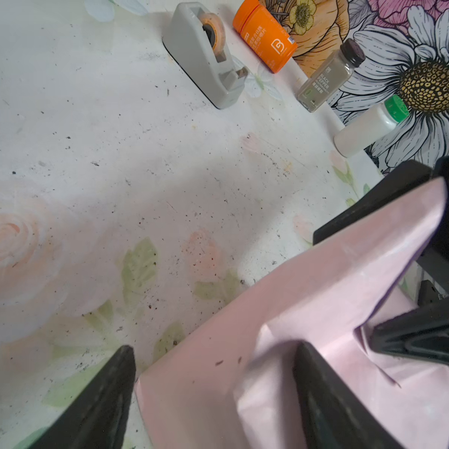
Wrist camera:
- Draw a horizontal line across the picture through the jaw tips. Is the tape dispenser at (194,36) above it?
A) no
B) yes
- B) yes
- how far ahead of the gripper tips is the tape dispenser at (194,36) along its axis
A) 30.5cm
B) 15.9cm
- A) 30.5cm
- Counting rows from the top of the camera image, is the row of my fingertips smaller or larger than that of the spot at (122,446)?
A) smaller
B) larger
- A) smaller
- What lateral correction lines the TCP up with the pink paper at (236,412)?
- 0.7cm right
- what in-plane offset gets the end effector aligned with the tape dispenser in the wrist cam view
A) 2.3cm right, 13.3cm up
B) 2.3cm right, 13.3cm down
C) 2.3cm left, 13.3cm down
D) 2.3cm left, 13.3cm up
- D) 2.3cm left, 13.3cm up
